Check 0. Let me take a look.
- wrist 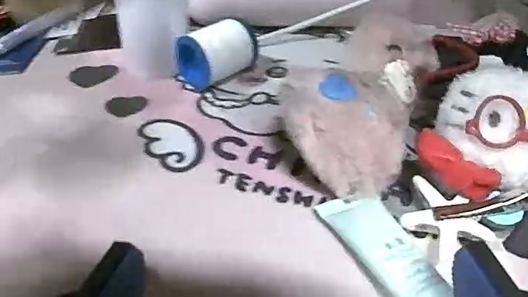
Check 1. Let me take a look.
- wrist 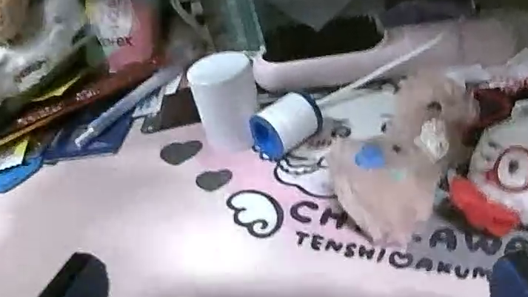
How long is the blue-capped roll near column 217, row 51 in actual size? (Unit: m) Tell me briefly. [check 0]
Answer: I'd put the blue-capped roll near column 217, row 51 at 0.047 m.
